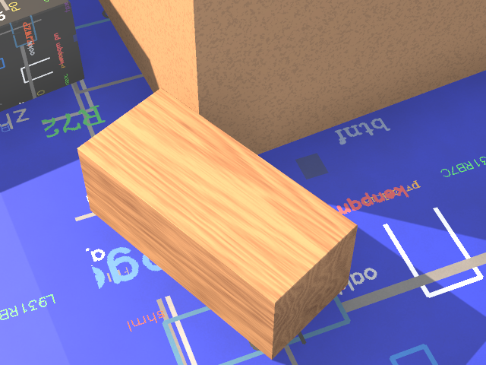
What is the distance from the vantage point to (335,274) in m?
0.42

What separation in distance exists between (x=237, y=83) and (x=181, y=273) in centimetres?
9.9

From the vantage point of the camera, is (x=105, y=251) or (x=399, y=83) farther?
(x=399, y=83)

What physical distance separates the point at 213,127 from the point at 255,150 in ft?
0.19

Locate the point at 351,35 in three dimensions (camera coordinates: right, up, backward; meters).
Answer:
(0.056, 0.076, -0.464)

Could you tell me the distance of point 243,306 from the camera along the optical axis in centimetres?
40.8

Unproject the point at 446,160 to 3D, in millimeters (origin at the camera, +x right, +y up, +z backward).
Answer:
(113, 12, -500)

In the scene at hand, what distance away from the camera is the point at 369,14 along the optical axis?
0.46 meters

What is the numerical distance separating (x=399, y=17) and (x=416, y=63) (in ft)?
0.14

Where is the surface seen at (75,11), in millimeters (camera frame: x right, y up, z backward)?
(-108, 110, -579)

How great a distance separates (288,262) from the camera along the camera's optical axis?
396mm

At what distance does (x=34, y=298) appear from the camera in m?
0.44

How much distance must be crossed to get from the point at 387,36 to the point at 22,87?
0.686ft

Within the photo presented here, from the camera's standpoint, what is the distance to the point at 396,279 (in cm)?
45.0

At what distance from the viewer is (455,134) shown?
512 mm

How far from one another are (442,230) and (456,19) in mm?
118

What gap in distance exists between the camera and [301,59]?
46.1 cm

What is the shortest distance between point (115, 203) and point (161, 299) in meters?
0.05

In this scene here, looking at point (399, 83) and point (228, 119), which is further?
point (399, 83)

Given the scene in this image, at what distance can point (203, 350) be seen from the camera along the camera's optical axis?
425 millimetres
